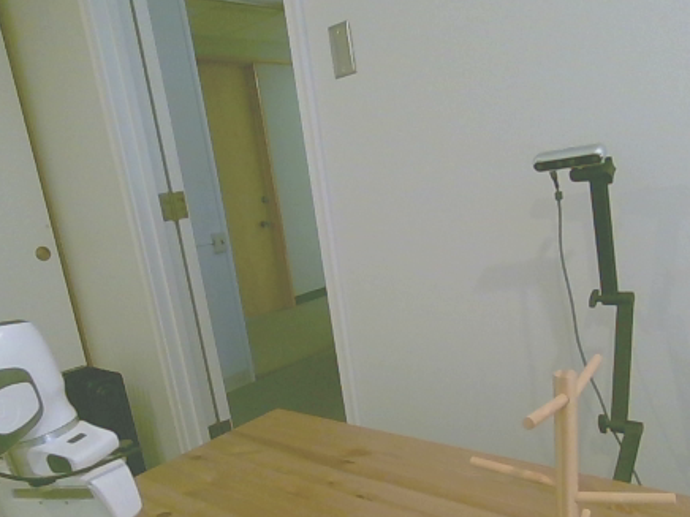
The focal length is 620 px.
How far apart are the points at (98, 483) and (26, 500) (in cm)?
14.1
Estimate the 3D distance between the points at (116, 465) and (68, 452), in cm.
5.3
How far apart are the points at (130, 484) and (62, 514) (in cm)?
9.7
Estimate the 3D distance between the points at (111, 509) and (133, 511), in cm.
2.8
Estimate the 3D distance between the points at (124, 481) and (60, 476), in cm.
6.7
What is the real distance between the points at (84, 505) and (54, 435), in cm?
8.8
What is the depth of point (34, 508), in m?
0.755
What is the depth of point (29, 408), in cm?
65.1
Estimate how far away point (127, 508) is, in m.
0.711
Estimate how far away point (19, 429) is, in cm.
63.4
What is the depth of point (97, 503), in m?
0.708
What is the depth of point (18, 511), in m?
0.770
